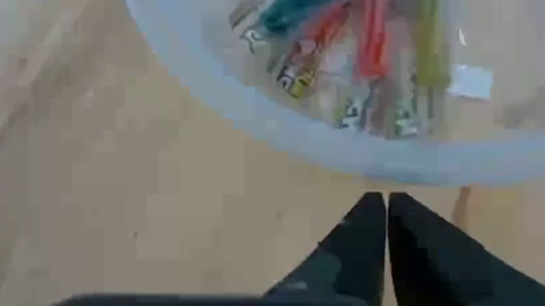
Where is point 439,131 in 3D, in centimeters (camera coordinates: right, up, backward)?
(6.3, 0.8, -15.7)

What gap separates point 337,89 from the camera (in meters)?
0.169

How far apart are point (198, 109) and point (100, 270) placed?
2.63 inches

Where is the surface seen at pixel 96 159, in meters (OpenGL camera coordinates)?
(-0.066, -0.002, -0.176)

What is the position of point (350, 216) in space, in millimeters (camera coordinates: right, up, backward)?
(16, -13, -89)

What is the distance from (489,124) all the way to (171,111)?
0.122m

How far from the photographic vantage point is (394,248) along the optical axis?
8.9cm

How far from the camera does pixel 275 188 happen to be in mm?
161

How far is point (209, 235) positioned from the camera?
160mm

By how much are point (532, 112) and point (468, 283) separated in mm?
123

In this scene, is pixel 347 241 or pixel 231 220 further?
pixel 231 220

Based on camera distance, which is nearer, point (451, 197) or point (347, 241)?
point (347, 241)

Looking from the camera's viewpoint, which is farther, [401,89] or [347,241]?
[401,89]

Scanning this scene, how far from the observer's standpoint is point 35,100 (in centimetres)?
18.8

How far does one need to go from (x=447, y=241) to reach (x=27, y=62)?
0.185m

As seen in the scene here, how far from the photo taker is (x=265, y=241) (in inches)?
6.15

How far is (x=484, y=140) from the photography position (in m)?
0.153

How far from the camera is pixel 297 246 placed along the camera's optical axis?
154 millimetres

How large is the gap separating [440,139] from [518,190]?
3.3 cm

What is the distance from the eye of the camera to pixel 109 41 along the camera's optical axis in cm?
19.1
